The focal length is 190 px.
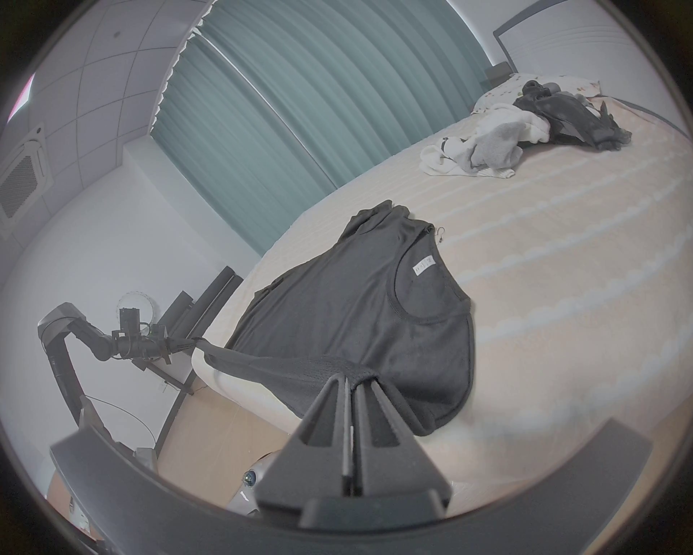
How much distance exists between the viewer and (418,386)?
0.466 ft

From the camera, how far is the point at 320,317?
30.9 centimetres

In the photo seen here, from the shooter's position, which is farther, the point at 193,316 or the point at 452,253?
the point at 193,316

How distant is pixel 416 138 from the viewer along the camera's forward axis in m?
1.248

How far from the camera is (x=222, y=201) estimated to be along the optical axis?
2080 millimetres

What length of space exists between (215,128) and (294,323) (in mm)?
2370

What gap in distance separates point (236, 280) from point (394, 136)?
2422 mm

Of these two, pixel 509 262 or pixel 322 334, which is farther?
pixel 322 334

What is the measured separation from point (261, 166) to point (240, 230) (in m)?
1.054

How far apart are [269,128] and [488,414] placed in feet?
7.047

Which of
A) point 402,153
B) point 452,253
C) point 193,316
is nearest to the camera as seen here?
point 452,253

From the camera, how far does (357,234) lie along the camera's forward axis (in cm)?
44.7

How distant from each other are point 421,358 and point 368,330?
77 millimetres

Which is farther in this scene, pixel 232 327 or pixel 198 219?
pixel 198 219

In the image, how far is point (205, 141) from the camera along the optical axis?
4.967 feet

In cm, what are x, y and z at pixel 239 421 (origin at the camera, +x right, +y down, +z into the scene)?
(-67.2, 89.7, 89.2)

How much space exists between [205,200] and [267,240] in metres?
1.098

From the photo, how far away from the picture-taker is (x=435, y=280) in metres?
0.220

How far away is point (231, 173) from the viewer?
178.2 cm

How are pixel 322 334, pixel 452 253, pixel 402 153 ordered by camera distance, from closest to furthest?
pixel 452 253 → pixel 322 334 → pixel 402 153

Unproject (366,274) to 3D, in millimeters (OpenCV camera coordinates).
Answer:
(35, -6, 319)

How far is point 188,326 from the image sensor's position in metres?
1.664

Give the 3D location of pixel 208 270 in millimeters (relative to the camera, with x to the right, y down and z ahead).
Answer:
(-1781, -92, 2087)
